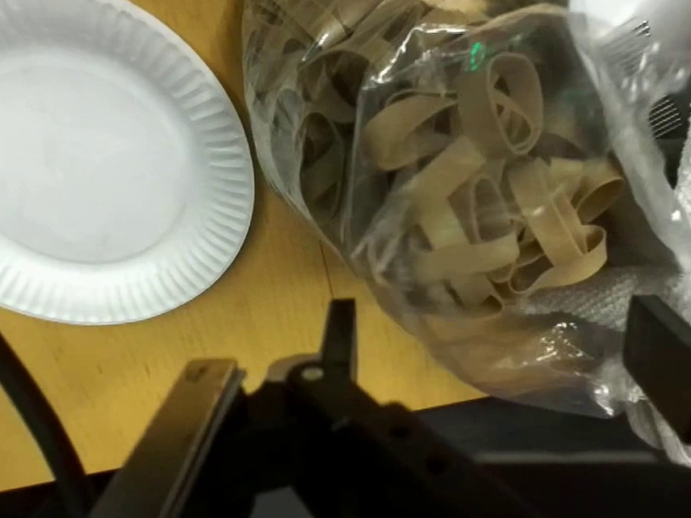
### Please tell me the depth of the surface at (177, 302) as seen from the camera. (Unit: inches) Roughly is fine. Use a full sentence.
The camera is separated from the surface at (177, 302) by 17 inches.

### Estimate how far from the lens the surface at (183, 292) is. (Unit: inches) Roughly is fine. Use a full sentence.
From the lens, the surface at (183, 292) is about 17 inches away.

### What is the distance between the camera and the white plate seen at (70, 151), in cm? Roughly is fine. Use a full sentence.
From the lens, the white plate seen at (70, 151) is about 37 centimeters away.

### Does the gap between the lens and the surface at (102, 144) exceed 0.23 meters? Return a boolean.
True

